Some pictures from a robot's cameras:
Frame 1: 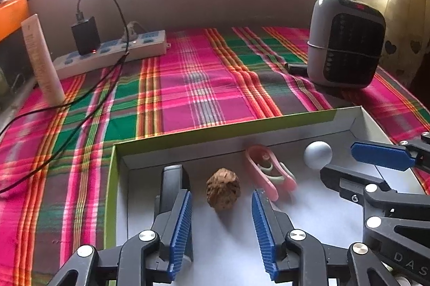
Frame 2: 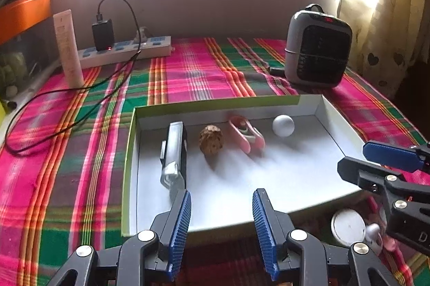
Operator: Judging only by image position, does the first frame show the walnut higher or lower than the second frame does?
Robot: lower
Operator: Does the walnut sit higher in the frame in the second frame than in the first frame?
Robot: yes
